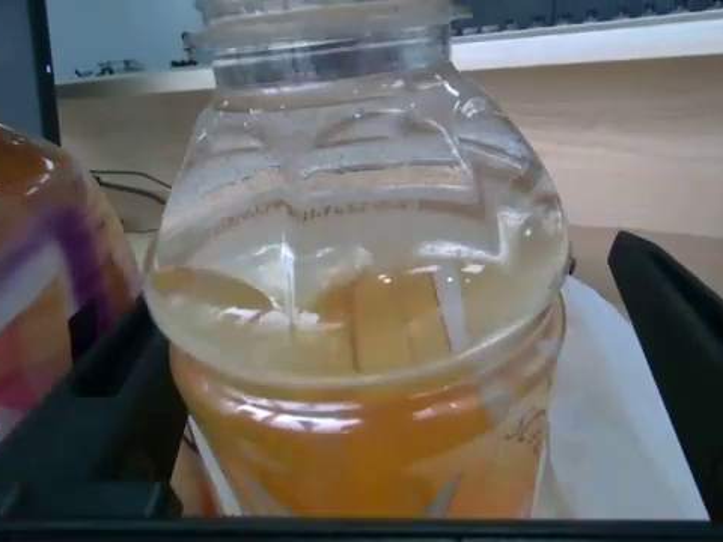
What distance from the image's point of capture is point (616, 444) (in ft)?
0.555

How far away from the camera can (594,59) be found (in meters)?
0.298

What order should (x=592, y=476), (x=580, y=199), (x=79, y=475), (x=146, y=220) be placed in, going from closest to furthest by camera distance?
(x=79, y=475) < (x=592, y=476) < (x=580, y=199) < (x=146, y=220)

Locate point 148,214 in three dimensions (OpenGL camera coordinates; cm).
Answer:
(-26.1, 6.9, -61.8)

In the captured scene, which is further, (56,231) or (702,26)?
(702,26)

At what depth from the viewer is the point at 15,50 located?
411mm

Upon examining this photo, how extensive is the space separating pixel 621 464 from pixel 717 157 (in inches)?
11.76

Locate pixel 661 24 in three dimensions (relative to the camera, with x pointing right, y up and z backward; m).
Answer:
(0.173, 0.142, -0.274)

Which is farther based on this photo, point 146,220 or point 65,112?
point 65,112

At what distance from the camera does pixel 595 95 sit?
378 millimetres

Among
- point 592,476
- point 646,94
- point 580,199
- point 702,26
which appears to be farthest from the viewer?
point 580,199

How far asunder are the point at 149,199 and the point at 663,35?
0.589 meters

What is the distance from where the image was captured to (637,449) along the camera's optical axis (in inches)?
6.36

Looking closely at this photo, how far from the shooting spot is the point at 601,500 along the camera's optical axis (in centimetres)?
16.5

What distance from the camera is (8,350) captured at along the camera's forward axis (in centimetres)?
7.7

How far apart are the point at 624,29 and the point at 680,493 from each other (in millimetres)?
260

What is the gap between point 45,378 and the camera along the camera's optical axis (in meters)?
0.082

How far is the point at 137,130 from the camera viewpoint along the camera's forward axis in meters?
0.677

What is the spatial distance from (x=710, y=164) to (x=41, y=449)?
434 mm

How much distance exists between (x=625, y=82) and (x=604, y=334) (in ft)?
0.834

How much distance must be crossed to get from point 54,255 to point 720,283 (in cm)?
39.1

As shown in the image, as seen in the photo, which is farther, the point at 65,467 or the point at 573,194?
the point at 573,194

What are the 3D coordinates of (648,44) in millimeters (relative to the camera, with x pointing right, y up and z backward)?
(169, 133, -281)
